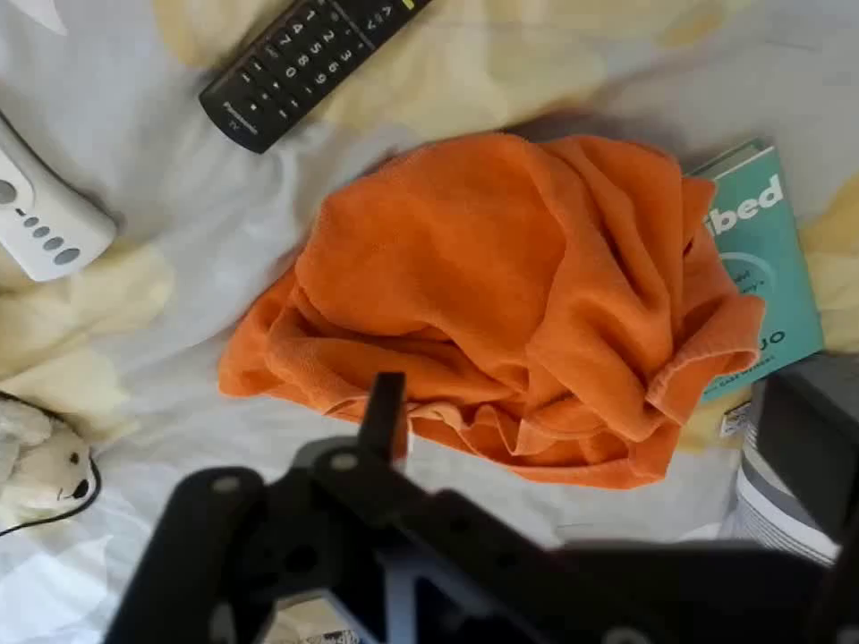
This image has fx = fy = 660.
Since the black TV remote won't move, the crumpled orange cloth located at (469, 249) must go to the left in the image to meet it.
In this photo, the way the black TV remote must go, left or right, to reach the teal book is right.
Vertical direction in the photo, the black TV remote to the teal book: down.
